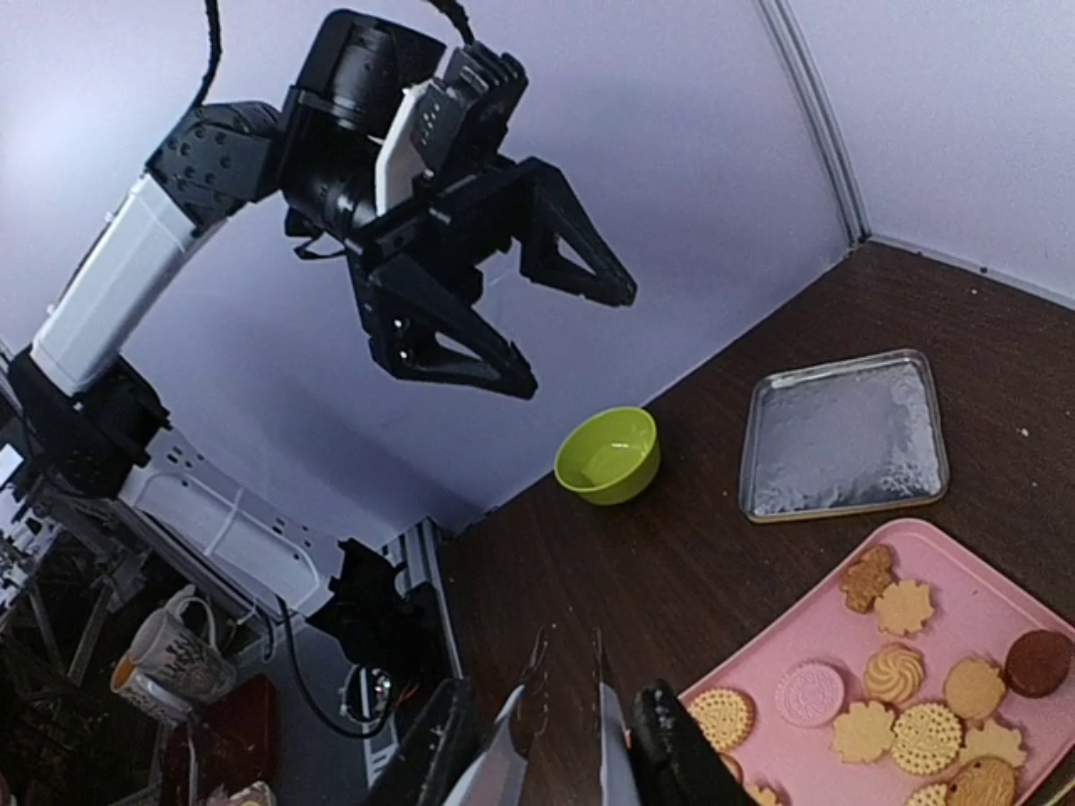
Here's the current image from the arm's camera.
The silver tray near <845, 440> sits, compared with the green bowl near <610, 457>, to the right in the photo.
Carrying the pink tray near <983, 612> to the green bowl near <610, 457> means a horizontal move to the left in the frame.
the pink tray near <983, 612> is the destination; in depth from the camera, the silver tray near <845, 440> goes closer
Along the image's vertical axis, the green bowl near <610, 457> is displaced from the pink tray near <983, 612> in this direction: up.
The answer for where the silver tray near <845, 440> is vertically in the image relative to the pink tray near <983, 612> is up.
